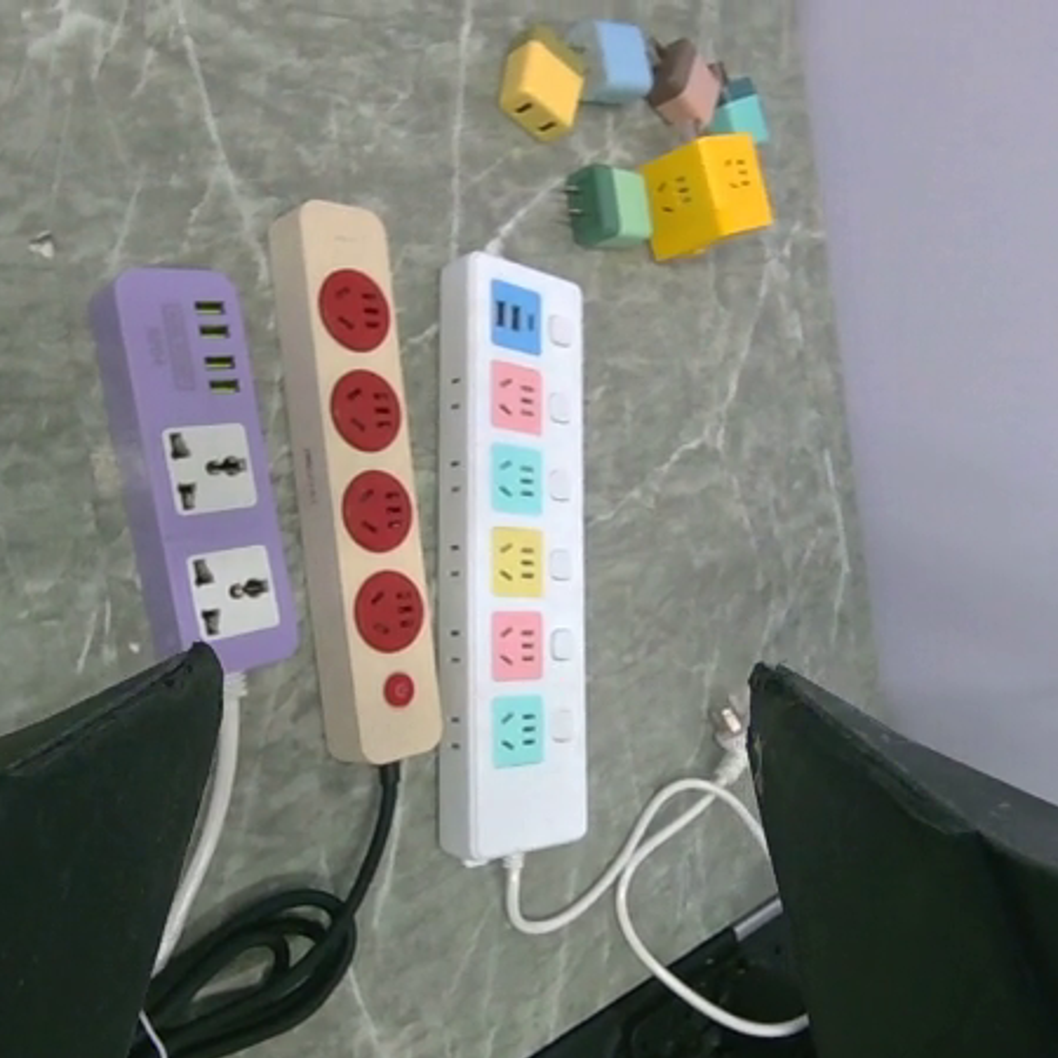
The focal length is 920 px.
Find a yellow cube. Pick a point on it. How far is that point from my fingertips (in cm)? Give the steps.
Where the fingertips would meet: pixel (481, 679), depth ≈ 14.9 cm
Yellow cube: pixel (706, 193), depth ≈ 54.8 cm
Forward = object depth − fingertip depth = 54.8 − 14.9 = 39.9 cm
Right of the fingertips ≈ 11.8 cm
Down from the fingertips ≈ -24.3 cm
Distance = √(forward² + right² + down²) = √(39.9² + 11.8² + (-24.3)²) = 48.2 cm
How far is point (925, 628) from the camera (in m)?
0.756
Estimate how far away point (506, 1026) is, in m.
0.480
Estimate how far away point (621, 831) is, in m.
0.546
